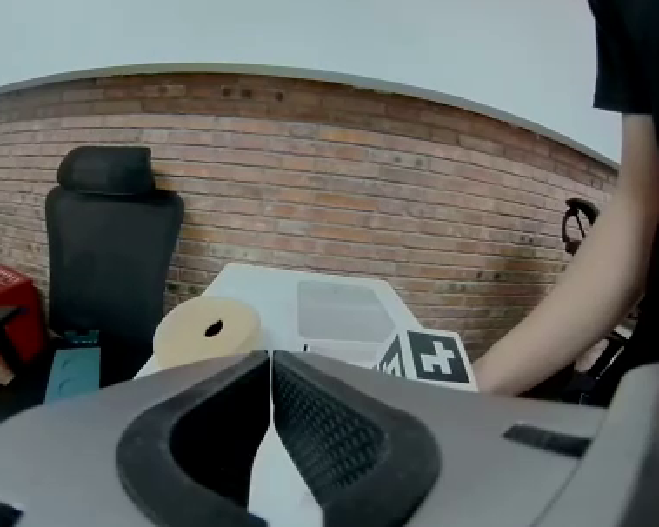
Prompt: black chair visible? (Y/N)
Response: Y

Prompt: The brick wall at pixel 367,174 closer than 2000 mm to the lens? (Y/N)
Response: Y

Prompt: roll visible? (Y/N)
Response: Y

